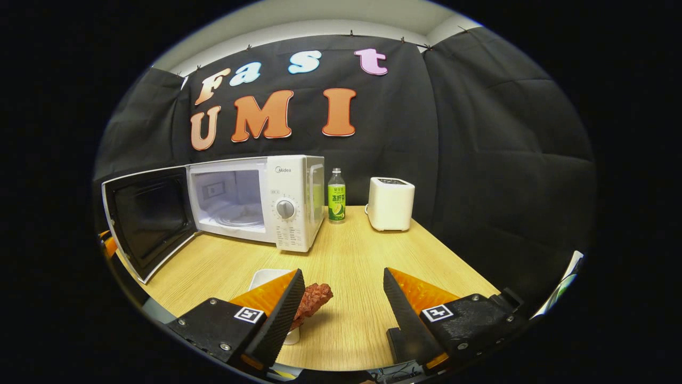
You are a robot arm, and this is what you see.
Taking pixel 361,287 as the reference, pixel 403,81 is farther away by 0.399m.
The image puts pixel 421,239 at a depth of 0.438m.
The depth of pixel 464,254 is 0.621m.
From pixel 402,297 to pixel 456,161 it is 0.806m.
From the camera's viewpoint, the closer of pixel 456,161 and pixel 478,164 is pixel 478,164.
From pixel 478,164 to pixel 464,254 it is 0.490m.
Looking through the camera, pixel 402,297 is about 0.090m away.
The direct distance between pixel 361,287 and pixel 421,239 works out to 0.269m.
